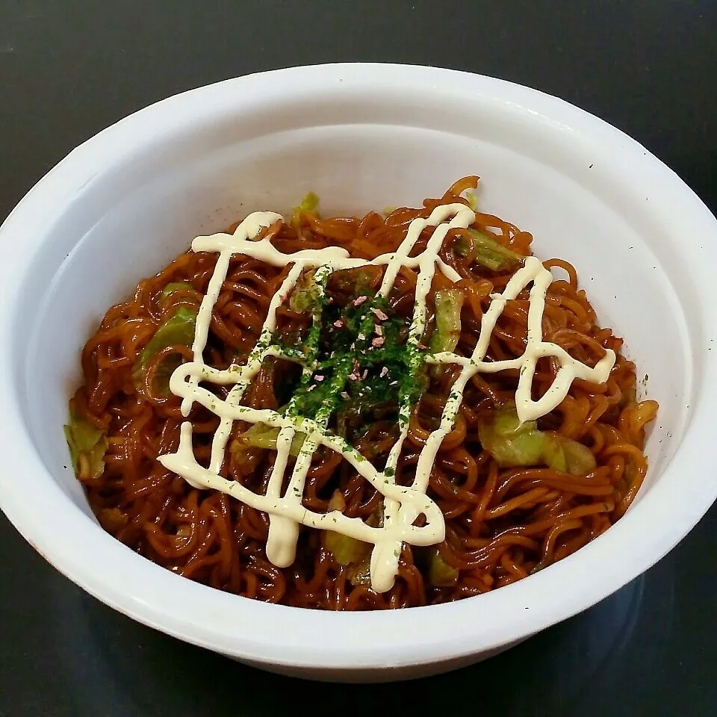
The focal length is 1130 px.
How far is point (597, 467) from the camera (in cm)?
25.7
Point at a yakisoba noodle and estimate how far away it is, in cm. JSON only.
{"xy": [362, 410], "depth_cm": 25.3}
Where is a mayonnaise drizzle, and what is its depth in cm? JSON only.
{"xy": [316, 428], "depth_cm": 24.5}
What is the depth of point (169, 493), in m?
0.259
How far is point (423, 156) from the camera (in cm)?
30.1
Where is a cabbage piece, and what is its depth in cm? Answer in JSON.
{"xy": [532, 444], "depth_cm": 25.1}
